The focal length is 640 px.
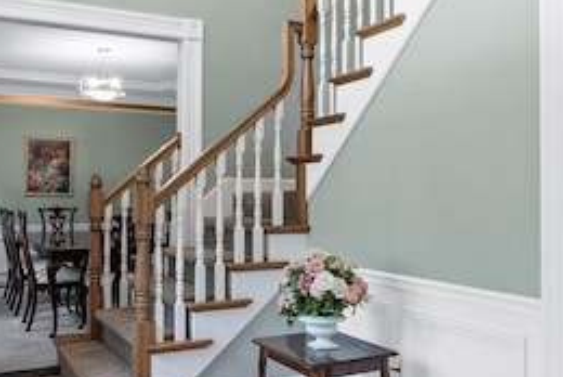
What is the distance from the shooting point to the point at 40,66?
25.2 feet

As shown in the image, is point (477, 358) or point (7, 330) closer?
point (477, 358)

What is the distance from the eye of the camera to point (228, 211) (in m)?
4.88

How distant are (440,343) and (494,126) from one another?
1029mm

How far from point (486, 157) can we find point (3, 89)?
24.1ft

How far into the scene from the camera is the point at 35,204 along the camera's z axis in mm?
8656

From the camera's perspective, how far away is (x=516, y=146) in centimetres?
257

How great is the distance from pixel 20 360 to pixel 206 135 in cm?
213

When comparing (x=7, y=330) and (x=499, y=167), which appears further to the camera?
(x=7, y=330)

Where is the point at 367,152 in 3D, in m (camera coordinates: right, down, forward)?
(0.46, -0.20, 3.46)

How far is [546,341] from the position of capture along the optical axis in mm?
2455

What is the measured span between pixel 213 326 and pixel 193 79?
195 cm

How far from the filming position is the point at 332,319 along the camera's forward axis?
9.87ft

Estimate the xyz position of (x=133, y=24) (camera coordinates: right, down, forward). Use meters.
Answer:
(-1.05, -1.16, 4.46)

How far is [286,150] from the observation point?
4.98 meters

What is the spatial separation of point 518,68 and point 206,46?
108 inches

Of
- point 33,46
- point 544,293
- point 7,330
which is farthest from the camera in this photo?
point 33,46

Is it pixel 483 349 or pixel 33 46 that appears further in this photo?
pixel 33 46

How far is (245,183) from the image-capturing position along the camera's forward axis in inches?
190

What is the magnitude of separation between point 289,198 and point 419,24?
5.39ft

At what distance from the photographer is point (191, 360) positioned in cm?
352

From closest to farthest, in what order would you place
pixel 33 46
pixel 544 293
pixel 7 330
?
pixel 544 293
pixel 7 330
pixel 33 46

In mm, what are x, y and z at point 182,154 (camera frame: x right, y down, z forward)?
(-728, -250, 4649)
